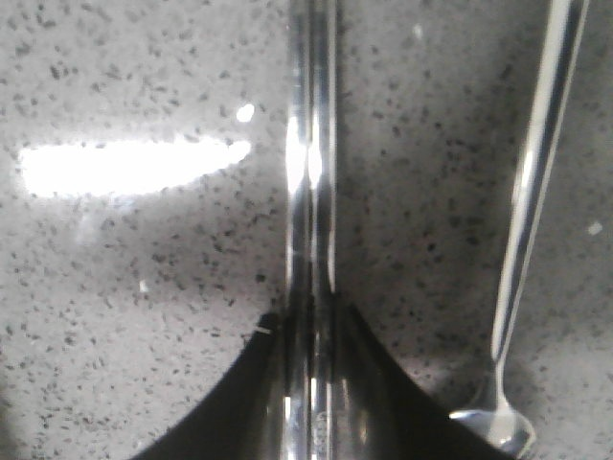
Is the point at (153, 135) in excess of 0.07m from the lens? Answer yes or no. yes
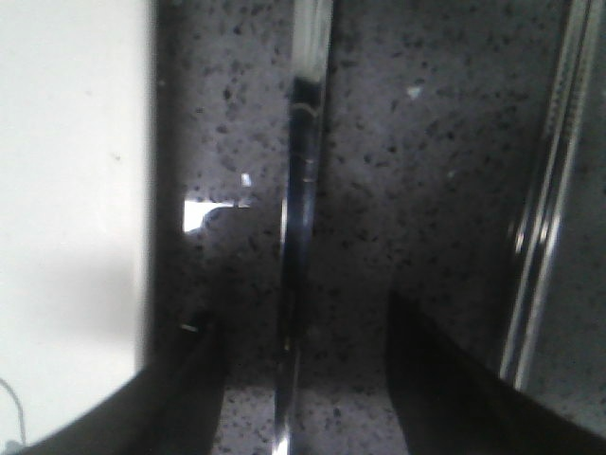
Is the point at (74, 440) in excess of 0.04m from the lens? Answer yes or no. yes
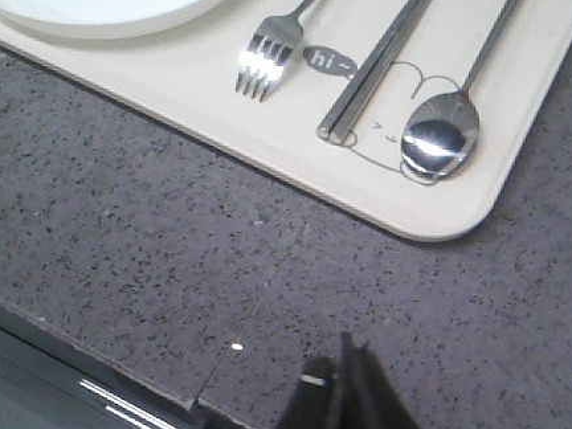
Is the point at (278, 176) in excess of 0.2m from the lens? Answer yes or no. yes
